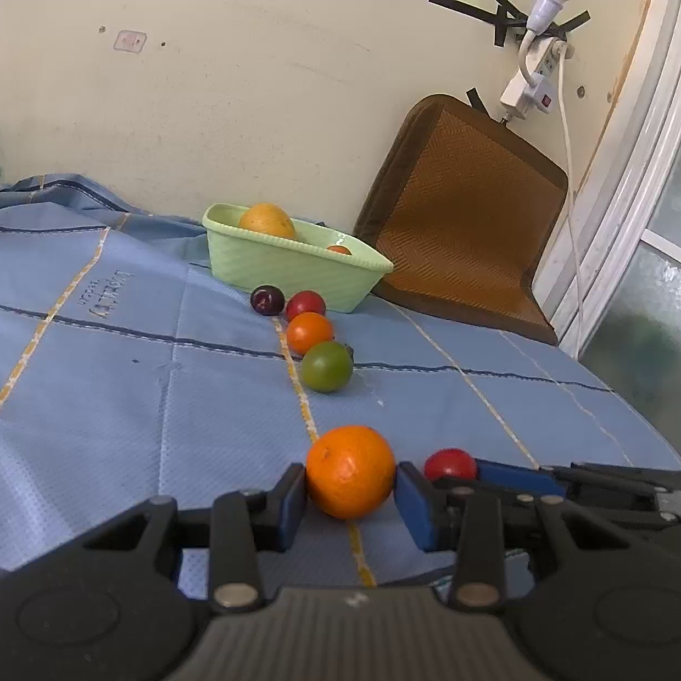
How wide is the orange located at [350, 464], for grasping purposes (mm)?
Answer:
33 millimetres
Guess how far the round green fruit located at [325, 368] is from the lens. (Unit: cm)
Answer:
23.2 centimetres
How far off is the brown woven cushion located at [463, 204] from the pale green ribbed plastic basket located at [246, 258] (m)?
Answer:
0.375 metres
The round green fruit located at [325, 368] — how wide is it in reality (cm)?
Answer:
3.0 centimetres
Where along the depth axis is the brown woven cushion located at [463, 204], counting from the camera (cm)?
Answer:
54.7 centimetres
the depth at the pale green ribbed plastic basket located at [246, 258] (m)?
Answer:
0.311 metres
